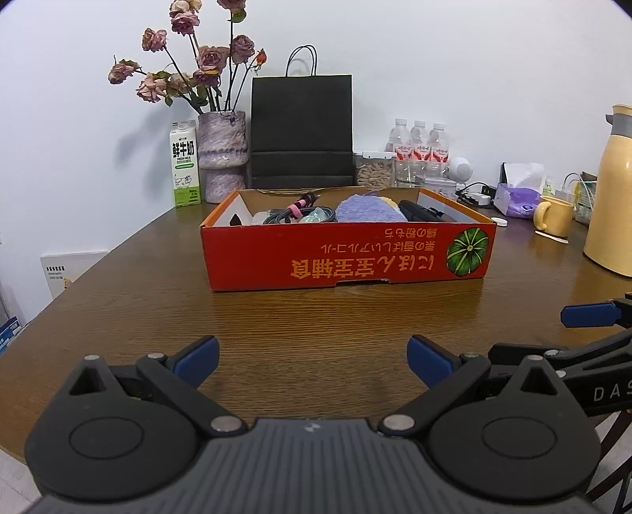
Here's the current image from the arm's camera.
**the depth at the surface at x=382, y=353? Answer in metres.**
0.217 m.

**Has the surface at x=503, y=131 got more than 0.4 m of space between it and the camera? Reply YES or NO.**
YES.

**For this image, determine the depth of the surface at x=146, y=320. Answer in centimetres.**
25.4 cm or so.

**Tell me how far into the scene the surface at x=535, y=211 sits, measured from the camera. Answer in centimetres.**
About 51.1 cm.

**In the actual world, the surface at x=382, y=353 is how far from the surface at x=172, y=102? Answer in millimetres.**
710 mm

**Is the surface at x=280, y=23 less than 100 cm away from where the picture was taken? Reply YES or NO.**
YES.

